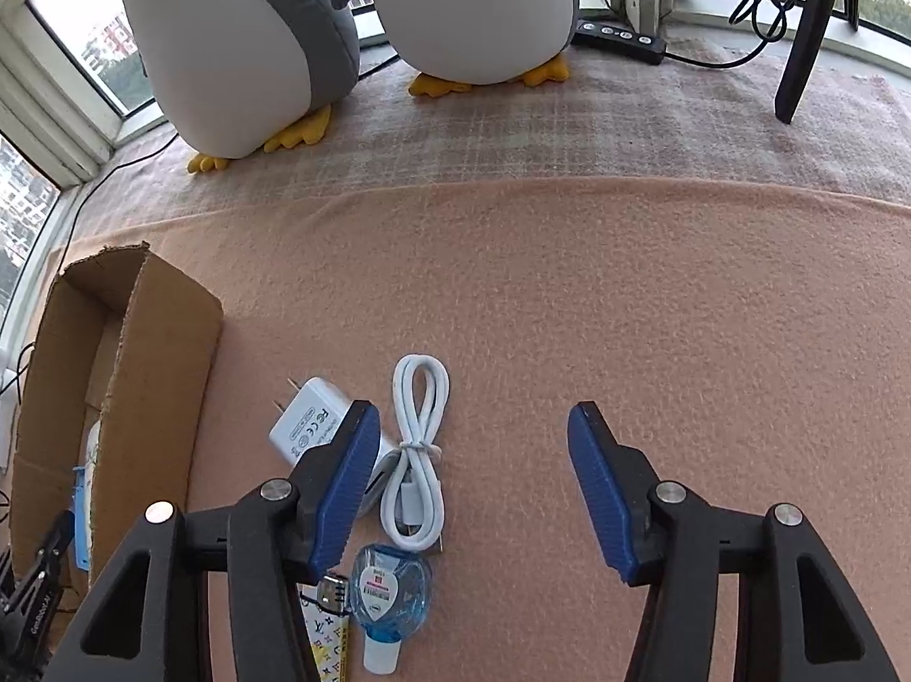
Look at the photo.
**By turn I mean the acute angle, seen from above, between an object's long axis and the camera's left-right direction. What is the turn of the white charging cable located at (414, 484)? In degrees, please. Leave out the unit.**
86

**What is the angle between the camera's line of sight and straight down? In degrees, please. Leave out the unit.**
26

